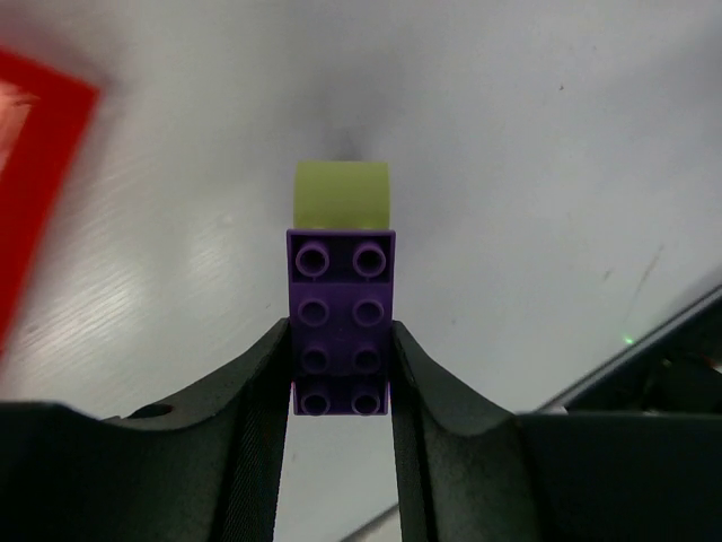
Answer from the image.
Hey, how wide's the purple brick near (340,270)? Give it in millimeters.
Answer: About 29 mm.
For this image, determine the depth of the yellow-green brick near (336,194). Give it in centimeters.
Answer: About 13.8 cm.
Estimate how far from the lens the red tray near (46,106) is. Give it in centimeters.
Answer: About 15.3 cm.
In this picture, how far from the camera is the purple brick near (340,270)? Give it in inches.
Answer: About 5.1 in.
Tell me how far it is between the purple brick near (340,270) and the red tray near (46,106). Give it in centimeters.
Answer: About 12.1 cm.
